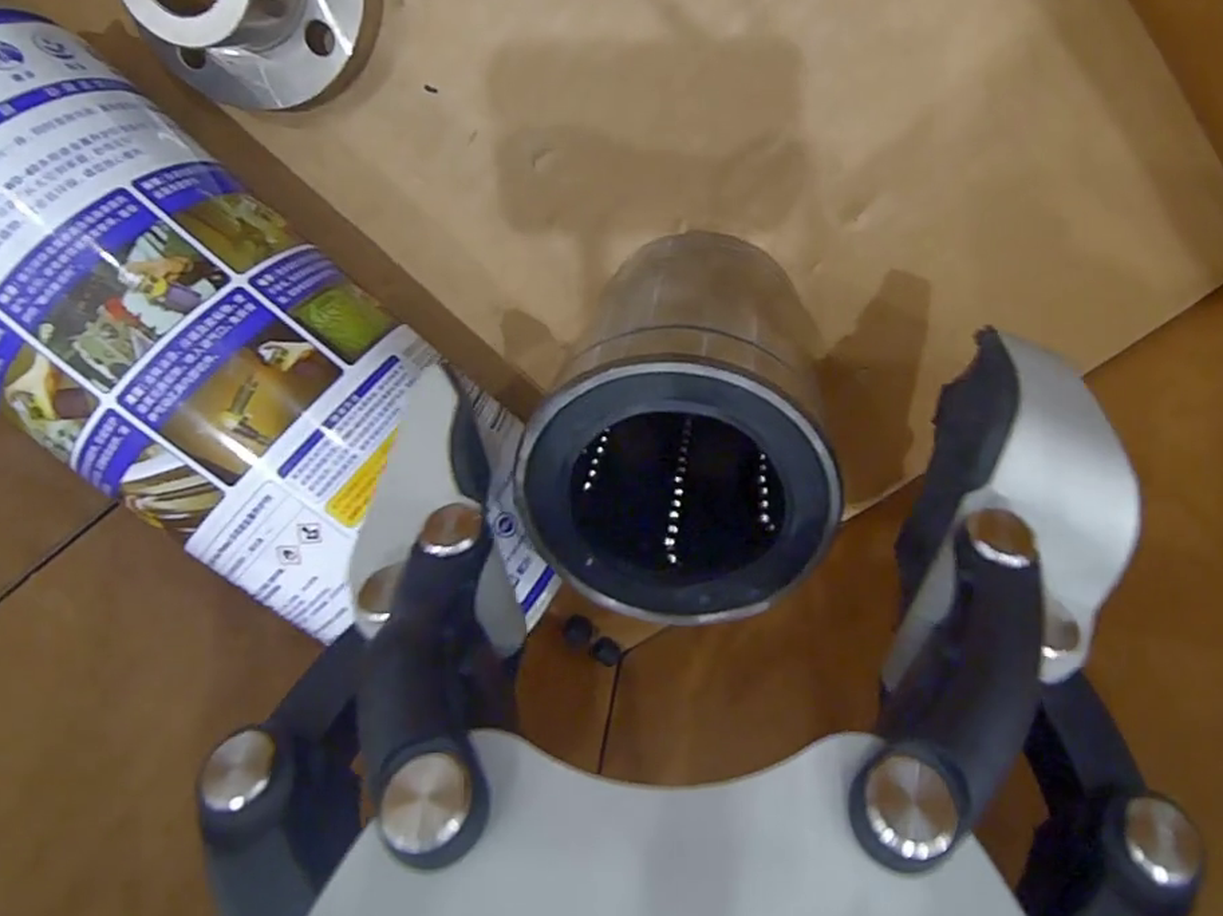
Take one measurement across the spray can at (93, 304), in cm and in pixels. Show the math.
Actual span ≈ 6.0 cm
Edge pixels: (1, 414), (215, 162)
Span in pixels = √((215 - 1)² + (414 - 162)²) = 331 px
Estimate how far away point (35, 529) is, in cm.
12.1
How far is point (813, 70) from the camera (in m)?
0.130
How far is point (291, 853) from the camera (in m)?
0.062
